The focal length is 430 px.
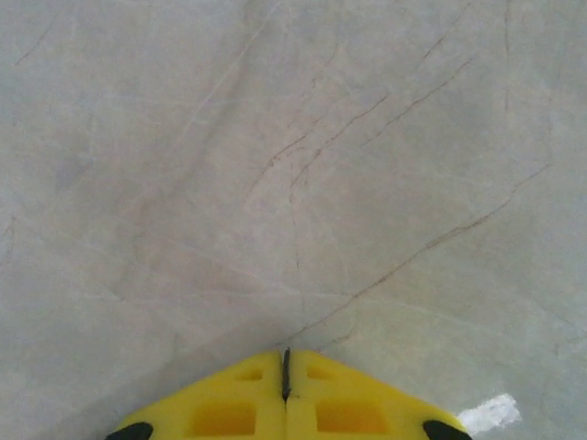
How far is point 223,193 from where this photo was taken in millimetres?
103

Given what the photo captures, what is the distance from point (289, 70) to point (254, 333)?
6.4 centimetres

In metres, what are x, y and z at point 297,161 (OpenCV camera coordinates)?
(0.001, -0.013, 0.097)

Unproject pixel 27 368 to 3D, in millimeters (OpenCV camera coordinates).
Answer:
(-85, 47, 134)

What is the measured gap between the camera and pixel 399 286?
98 millimetres

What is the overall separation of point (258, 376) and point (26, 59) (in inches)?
3.87

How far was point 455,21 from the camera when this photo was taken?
83mm

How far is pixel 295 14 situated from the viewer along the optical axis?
8.9 cm

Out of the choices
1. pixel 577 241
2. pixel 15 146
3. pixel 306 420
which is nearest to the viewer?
pixel 306 420

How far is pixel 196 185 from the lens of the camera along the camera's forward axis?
104 millimetres

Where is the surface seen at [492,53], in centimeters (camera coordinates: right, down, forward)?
(3.8, -3.2, 8.2)

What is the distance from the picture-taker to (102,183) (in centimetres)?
11.1

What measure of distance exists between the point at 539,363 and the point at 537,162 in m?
0.043

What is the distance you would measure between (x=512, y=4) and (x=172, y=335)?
0.109 m

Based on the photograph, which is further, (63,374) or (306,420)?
(63,374)

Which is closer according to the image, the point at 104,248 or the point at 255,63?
the point at 255,63

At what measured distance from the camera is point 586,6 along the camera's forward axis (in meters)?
0.077

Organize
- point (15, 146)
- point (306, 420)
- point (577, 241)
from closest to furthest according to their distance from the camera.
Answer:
1. point (306, 420)
2. point (577, 241)
3. point (15, 146)

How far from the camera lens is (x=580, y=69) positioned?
0.080m

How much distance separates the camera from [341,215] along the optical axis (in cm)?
9.7

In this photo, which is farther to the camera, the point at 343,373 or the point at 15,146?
the point at 15,146

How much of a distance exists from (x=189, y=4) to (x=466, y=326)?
9.4 centimetres

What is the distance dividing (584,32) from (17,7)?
0.127 meters
